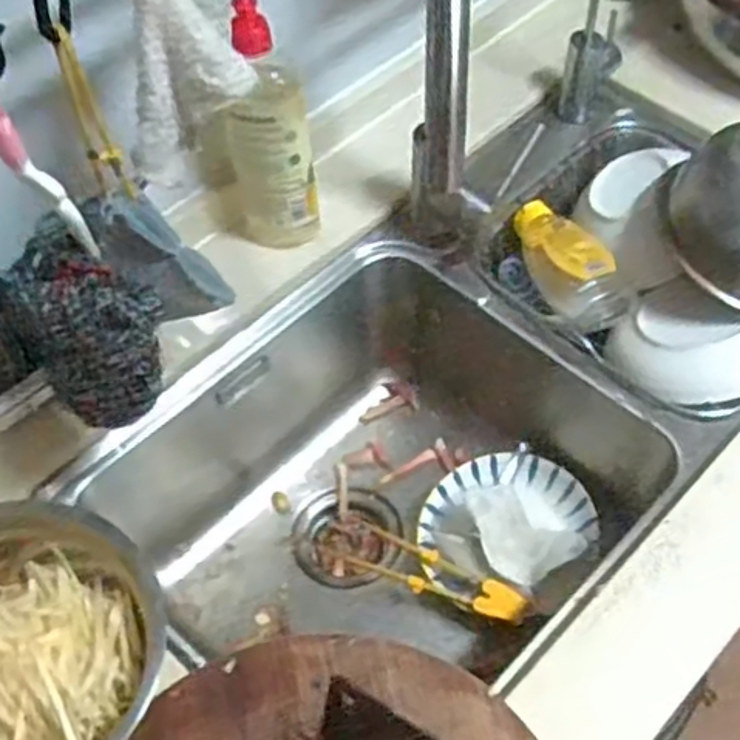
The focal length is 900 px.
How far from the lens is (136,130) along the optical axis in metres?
0.605

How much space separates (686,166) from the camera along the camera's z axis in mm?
824

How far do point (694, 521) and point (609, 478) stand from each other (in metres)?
0.158

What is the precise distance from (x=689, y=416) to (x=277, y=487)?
420 mm

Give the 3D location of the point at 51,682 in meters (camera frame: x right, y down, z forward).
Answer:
(-0.199, 0.197, 0.561)

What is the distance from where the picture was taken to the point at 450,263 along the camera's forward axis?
2.843ft

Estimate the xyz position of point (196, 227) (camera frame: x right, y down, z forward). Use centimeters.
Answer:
(-15.0, -12.0, 82.8)

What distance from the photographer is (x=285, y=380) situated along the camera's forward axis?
37.82 inches

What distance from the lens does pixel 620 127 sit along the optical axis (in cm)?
94.4

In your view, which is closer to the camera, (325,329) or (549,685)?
(549,685)

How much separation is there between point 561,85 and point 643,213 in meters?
0.189

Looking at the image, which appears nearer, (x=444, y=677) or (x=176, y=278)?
(x=444, y=677)

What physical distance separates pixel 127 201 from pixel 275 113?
0.650 feet

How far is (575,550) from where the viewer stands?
2.595ft

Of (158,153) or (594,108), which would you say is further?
(594,108)

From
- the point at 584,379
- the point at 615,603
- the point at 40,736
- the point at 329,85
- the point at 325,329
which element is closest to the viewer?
the point at 40,736

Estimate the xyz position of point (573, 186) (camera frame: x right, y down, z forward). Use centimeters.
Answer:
(21.7, -19.0, 97.0)

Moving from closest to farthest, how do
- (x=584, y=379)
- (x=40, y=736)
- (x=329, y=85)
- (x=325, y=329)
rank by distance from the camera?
(x=40, y=736)
(x=584, y=379)
(x=329, y=85)
(x=325, y=329)

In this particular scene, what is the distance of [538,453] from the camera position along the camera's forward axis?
89.2 centimetres

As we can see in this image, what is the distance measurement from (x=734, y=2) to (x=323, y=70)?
16.04 inches

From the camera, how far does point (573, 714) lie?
1.953 ft

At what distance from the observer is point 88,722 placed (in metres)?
0.586

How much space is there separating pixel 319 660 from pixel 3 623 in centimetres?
20.0
